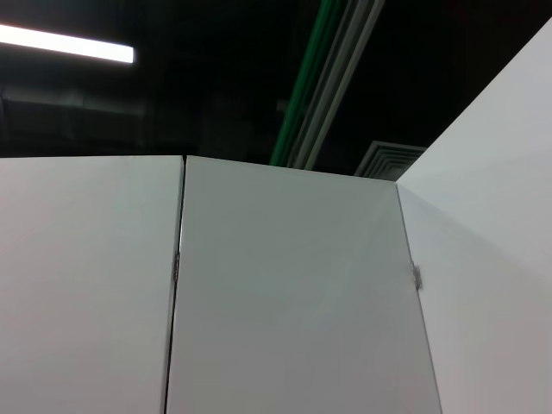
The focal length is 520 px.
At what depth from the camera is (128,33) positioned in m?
2.674

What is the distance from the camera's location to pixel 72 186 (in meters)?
0.861

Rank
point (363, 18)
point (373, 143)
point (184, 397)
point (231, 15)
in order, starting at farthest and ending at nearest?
point (373, 143)
point (231, 15)
point (363, 18)
point (184, 397)

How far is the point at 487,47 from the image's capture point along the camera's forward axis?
97.66 inches

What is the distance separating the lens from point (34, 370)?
692mm

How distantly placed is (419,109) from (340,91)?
596 mm

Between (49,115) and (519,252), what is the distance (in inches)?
112.06

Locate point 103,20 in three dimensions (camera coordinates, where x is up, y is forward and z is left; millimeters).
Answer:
(942, 2620, 887)

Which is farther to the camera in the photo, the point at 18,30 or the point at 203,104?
the point at 203,104

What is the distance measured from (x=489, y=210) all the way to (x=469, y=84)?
2.110 metres

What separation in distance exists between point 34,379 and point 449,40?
2.324 meters

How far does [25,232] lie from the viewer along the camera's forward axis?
804mm

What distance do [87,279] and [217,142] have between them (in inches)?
97.40

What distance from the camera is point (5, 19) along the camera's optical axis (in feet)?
8.415

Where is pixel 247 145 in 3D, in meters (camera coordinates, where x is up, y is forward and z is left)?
(0.397, 3.213, 0.213)

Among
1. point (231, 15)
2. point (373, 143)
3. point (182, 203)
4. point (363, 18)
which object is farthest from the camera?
point (373, 143)

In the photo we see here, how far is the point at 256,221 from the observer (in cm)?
88.8

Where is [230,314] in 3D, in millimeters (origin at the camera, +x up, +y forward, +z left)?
(-157, 783, 76)

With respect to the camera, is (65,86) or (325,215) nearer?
(325,215)

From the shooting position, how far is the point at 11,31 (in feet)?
8.214

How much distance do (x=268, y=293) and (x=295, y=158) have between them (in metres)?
2.178

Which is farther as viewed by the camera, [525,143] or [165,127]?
[165,127]

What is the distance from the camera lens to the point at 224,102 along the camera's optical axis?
2.980 metres
